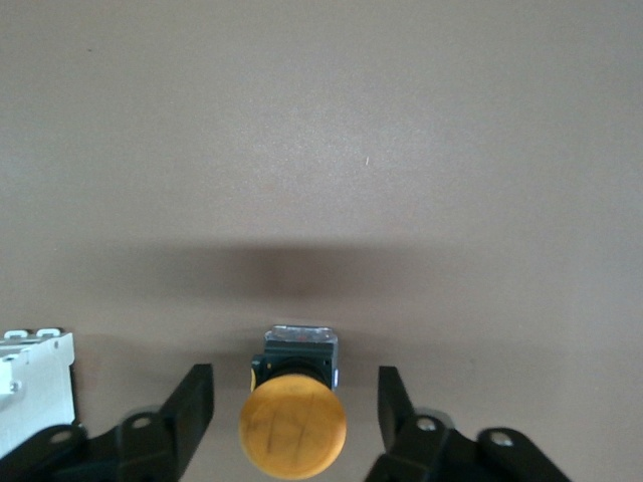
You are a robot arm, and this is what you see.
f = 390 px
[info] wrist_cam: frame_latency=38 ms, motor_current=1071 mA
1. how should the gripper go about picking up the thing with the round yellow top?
close gently on both sides
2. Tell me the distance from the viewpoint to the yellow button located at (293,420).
13.5 cm.
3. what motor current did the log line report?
1071 mA
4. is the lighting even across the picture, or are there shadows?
it's not fully even, since there are soft dark shadows across the lower half of the surface.
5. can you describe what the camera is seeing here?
the view is mostly a plain greyish-beige surface with soft shadows on it. near the bottom, two black gripper fingers sit on either side of an object with a round yellow top and a dark body. a white or silvery piece is partly visible at the lower left edge.
